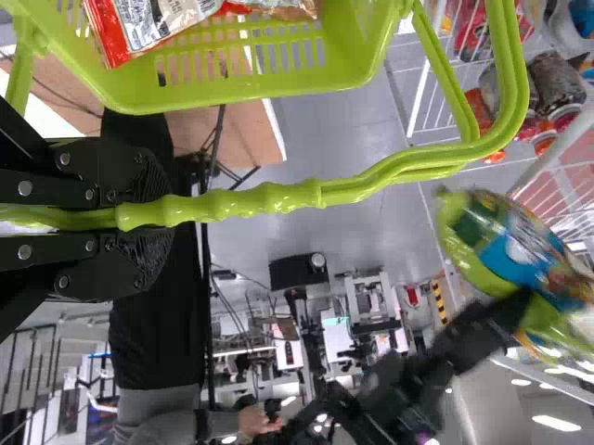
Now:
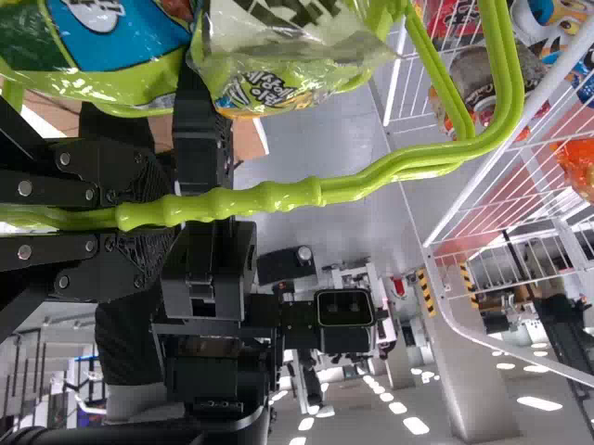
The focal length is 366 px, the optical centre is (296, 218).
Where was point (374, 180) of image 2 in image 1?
moved
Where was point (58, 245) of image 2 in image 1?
on the gripper
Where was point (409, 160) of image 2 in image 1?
moved
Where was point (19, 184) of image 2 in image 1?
on the gripper
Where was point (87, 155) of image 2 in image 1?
on the gripper
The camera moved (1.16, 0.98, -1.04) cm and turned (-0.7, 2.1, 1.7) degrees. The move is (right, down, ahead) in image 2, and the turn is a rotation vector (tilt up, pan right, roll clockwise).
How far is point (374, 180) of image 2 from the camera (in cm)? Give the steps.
Same point in image 1: it moved, so can't triangulate
Depth ≈ 15.1 cm
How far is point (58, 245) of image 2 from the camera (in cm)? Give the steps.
Same point in image 1: it moves with the camera, so can't triangulate
Depth ≈ 12.1 cm
